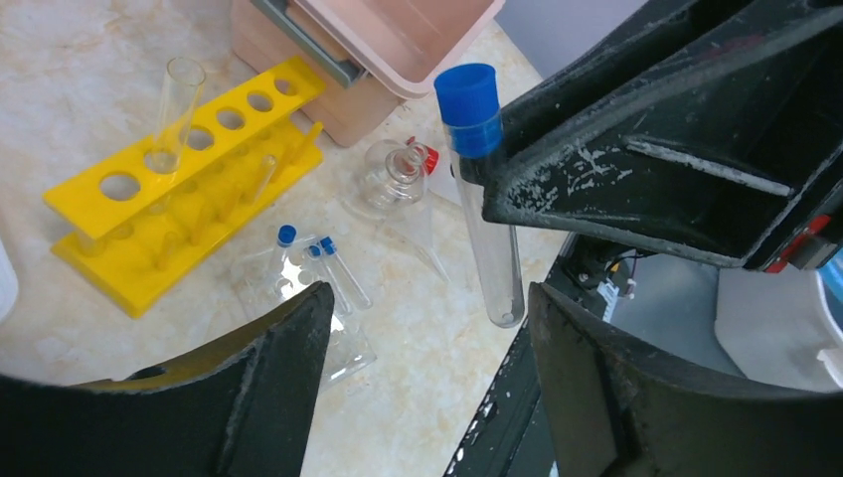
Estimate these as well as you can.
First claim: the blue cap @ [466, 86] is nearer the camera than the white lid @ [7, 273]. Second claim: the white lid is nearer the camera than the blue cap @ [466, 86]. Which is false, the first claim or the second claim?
the second claim
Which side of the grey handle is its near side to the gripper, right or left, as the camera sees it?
right
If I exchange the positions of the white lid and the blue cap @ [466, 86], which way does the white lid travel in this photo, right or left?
right
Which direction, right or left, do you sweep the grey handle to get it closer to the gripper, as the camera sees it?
right
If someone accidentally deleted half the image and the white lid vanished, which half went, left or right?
left
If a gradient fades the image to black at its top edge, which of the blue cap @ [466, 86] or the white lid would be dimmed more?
the blue cap
